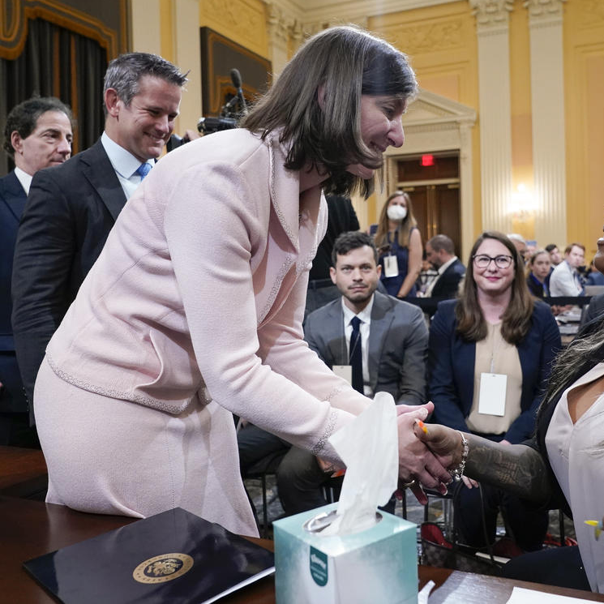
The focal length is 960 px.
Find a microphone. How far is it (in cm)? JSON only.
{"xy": [235, 98], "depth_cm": 308.9}
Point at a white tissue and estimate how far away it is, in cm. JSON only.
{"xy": [366, 465], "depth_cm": 108.5}
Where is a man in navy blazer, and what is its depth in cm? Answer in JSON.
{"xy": [86, 199], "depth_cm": 200.0}
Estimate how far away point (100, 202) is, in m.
2.02
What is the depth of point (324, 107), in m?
1.45
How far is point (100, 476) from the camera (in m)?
1.41
